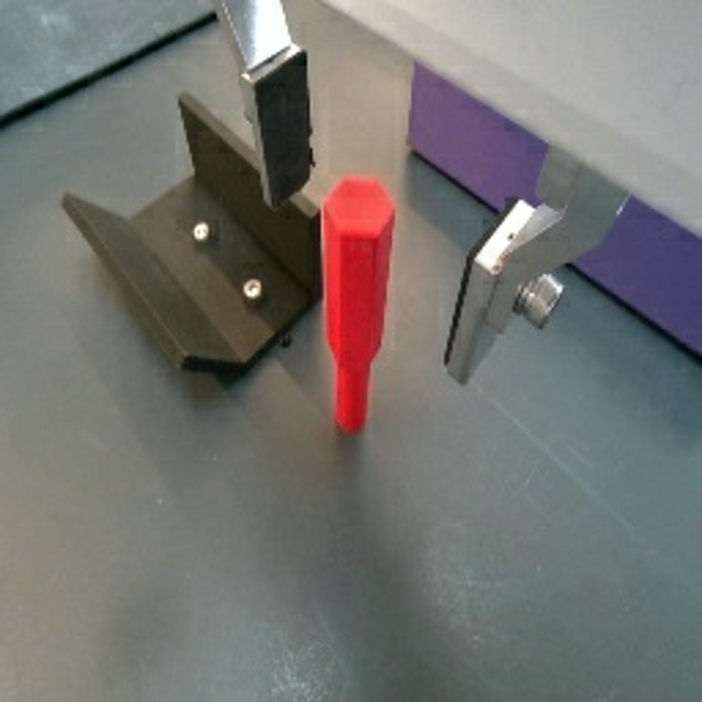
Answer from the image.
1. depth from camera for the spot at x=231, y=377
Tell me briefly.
Maybe 0.225 meters.
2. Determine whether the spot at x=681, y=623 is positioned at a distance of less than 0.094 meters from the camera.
Nope
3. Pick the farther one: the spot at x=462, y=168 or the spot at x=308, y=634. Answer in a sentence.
The spot at x=462, y=168 sits farther back.
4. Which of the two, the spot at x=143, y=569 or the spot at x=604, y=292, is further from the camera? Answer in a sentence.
The spot at x=604, y=292 is further away.
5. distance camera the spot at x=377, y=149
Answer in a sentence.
That's 0.314 meters.
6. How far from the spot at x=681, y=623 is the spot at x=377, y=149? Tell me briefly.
roughly 0.266 meters
